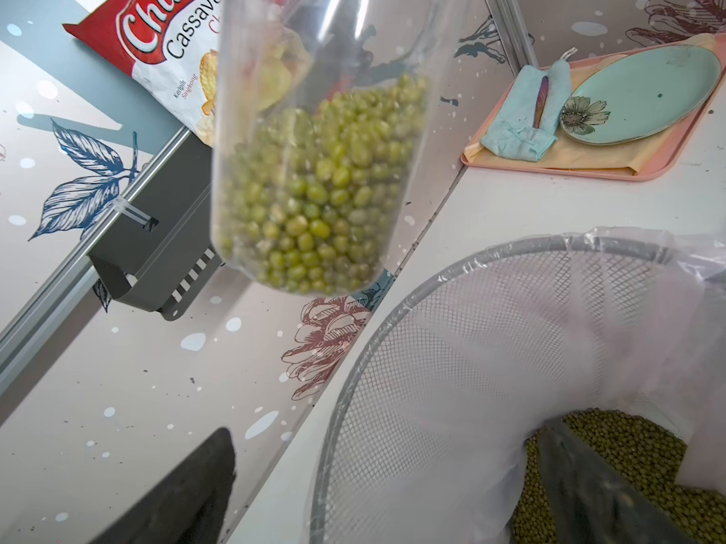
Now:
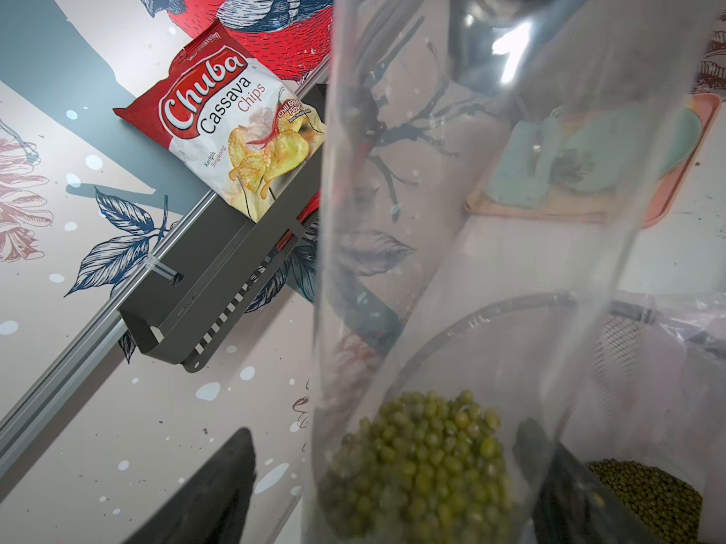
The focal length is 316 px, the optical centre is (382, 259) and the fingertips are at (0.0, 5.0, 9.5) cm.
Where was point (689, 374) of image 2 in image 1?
[702, 318]
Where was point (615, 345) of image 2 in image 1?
[618, 290]
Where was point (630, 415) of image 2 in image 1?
[624, 364]
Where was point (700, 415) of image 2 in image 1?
[704, 362]
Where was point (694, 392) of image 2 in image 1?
[704, 337]
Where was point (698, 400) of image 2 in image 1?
[706, 346]
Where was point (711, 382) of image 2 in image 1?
out of view
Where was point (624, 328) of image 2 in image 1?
[632, 270]
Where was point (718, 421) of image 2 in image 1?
out of view
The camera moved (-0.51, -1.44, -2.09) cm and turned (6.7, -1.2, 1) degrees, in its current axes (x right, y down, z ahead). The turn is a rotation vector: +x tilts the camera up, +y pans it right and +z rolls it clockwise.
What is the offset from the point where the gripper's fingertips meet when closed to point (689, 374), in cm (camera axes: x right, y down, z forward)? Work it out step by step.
Match in image 1: (702, 318)
Lens distortion: small
Corrected for the turn = (702, 318) rotated by (-6.7, 1.2, -1) degrees = (727, 353)
Disparity in x = 727 - 689 = 38 px
Pixels from centre = 727 - 382 = 345 px
Depth = (focal length * move right - pixels from centre * move ahead) / disparity = (316 * (-0.51) - 345 * (-2.09)) / 38 = (-161.16 - (-721.05)) / 38 = 559.89 / 38 = 14.7 cm
Right of the camera ≈ 14.4 cm
Down from the camera ≈ 5.0 cm
Offset = (right, down, depth) - fingertips = (14.4, 5.0, 14.7) - (0.0, 5.0, 9.5) = (14.4, 0.0, 5.2) cm
Between the fingers? no
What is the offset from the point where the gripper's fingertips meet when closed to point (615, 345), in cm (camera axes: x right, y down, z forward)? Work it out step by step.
Match in image 1: (618, 290)
Lens distortion: small, but non-square pixels can throw off triangulation
Depth ≈ 18.5 cm
Right of the camera ≈ 13.7 cm
Down from the camera ≈ 4.7 cm
Offset = (right, down, depth) - fingertips = (13.7, 4.7, 18.5) - (0.0, 5.0, 9.5) = (13.7, -0.3, 9.0) cm
Between the fingers? no
